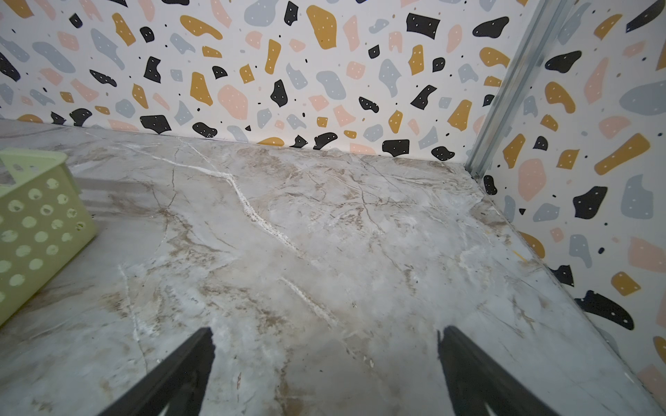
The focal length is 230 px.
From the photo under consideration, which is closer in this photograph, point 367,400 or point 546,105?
point 367,400

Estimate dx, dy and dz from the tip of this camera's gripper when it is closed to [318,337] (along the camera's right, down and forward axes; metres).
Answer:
(-0.007, 0.051, 0.098)

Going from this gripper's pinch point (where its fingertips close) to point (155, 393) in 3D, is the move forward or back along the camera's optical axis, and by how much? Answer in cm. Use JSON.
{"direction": "back", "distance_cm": 3.1}

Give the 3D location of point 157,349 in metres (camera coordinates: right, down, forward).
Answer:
(-0.130, 0.102, 0.176)

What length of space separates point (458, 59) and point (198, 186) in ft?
1.51

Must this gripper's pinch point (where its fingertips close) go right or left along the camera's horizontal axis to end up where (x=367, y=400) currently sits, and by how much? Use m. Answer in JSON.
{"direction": "right", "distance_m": 0.029}

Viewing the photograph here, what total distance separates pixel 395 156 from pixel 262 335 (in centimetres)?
41.3

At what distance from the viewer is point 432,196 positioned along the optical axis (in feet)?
1.19

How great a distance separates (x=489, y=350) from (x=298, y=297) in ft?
0.55

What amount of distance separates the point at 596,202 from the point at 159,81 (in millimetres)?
693

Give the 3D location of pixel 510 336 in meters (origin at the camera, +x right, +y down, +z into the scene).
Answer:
(0.160, 0.108, 0.205)

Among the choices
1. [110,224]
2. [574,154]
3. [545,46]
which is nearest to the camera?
[110,224]

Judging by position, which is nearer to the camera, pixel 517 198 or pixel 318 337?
pixel 318 337

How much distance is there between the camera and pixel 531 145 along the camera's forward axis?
1.240 feet

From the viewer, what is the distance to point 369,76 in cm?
41.4

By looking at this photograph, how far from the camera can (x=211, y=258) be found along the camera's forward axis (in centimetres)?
24.3

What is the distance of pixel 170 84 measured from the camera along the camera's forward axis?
1.432 feet

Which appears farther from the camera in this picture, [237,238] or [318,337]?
[237,238]

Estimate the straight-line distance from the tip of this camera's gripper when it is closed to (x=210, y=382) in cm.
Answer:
12.6

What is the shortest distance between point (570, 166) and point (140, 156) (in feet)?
2.10

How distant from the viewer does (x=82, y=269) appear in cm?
22.1

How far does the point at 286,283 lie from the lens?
0.23m

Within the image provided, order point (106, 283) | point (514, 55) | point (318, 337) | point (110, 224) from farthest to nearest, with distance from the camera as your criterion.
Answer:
1. point (514, 55)
2. point (110, 224)
3. point (106, 283)
4. point (318, 337)

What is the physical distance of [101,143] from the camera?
402 millimetres

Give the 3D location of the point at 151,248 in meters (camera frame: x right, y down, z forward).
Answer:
(-0.186, 0.043, 0.246)

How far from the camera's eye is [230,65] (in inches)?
16.36

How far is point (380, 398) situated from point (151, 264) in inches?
9.20
